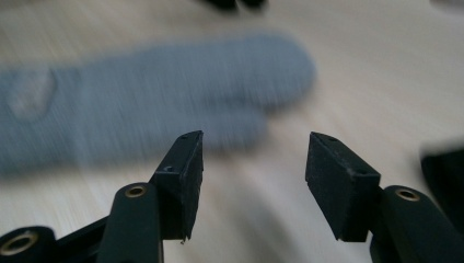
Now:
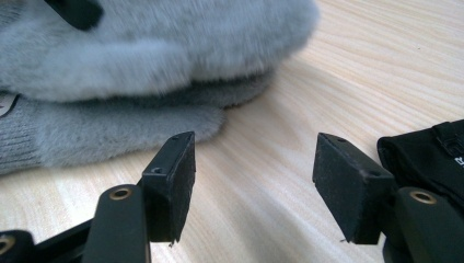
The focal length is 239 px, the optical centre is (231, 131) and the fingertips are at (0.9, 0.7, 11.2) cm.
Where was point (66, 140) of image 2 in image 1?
[104, 138]
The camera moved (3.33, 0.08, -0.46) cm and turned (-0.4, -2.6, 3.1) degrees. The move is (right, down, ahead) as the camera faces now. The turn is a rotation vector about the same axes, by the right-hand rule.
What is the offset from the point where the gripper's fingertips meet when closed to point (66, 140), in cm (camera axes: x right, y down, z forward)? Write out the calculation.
Same point in image 1: (104, 138)
Lens distortion: small
Without the rotation = (104, 138) rotated by (0.4, 2.6, -3.1) degrees = (118, 143)
Disparity in x = 118 - 66 = 52 px
Pixels from centre = 118 - 231 = -113 px
Depth = (focal length · move right - pixels from centre · move ahead) / disparity = (239 · 3.33 - (-113) · (-0.46)) / 52 = (795.87 - 51.98) / 52 = 743.89 / 52 = 14.3 cm
Right of the camera = (x - centre x) · depth / focal length = (66 - 231) · 14.3 / 239 = -9.9 cm
Down from the camera = (y - centre y) · depth / focal length = (140 - 131) · 14.3 / 239 = 0.5 cm
Offset = (right, down, depth) - fingertips = (-9.9, 0.5, 14.3) - (0.9, 0.7, 11.2) = (-10.8, -0.2, 3.1) cm
Would the fingertips close on that exact spot? no
